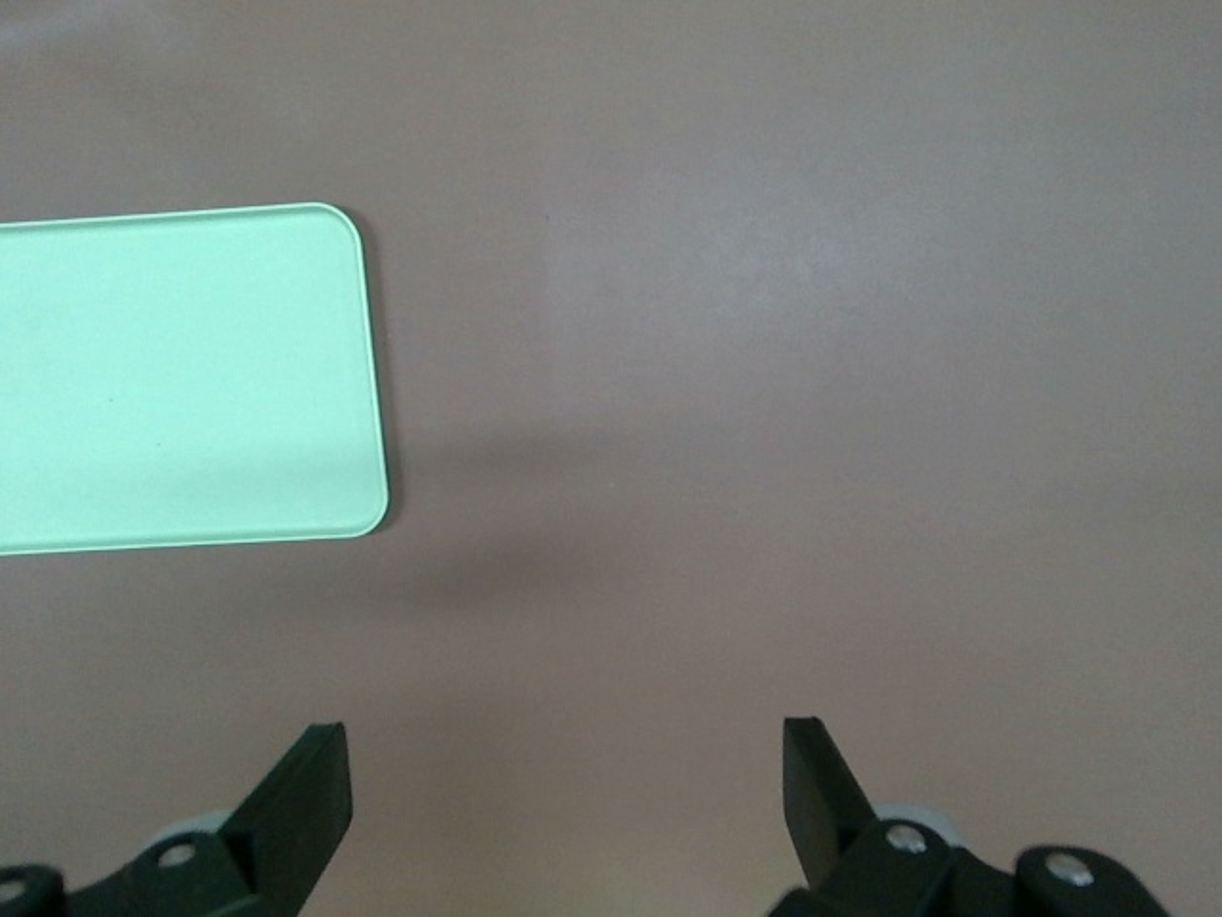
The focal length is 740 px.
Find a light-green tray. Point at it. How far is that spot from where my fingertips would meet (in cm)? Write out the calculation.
Where the fingertips would meet: pixel (567, 730), depth ≈ 16.4 cm
Light-green tray: pixel (188, 383), depth ≈ 59.6 cm
Forward = object depth − fingertip depth = 59.6 − 16.4 = 43.2 cm
Right of the fingertips ≈ -33.7 cm
Down from the fingertips ≈ -12.4 cm
Distance = √(forward² + right² + down²) = √(43.2² + (-33.7)² + (-12.4)²) = 56.2 cm
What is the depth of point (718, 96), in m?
0.552
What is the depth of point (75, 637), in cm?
63.9
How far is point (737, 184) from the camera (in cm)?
56.2
